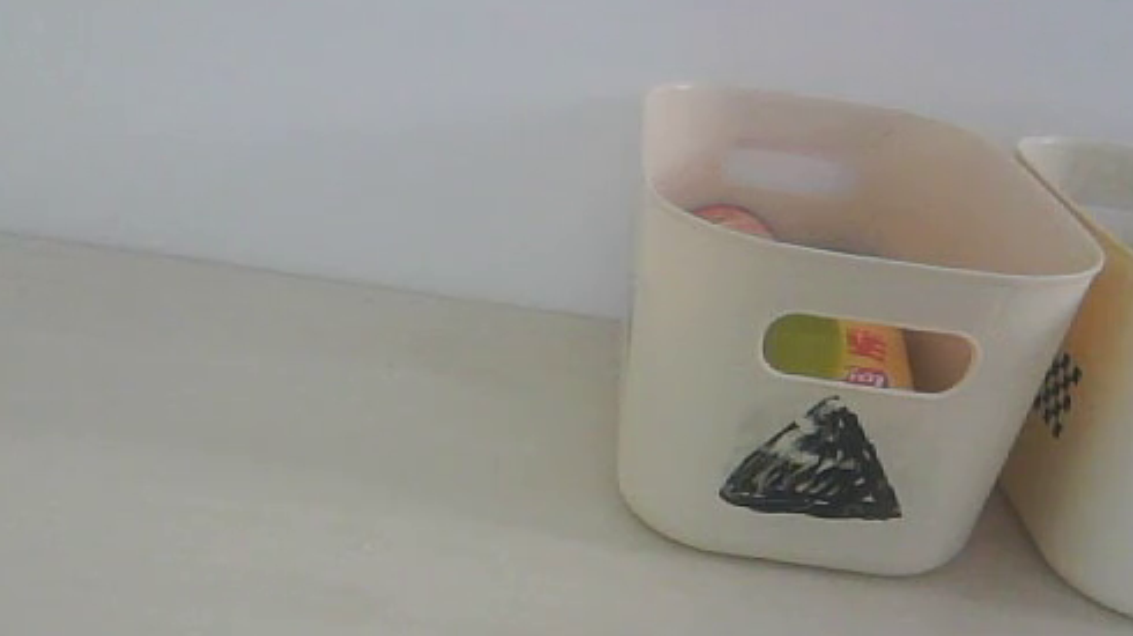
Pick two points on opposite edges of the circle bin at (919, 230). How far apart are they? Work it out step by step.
Actual size ~ 15.6 cm
Edges: (633, 305), (1045, 364)
Size in the image = sqrt((1045 - 633)**2 + (364 - 305)**2) = 416 px
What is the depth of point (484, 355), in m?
0.620
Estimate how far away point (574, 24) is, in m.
0.581
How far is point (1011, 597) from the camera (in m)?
0.478
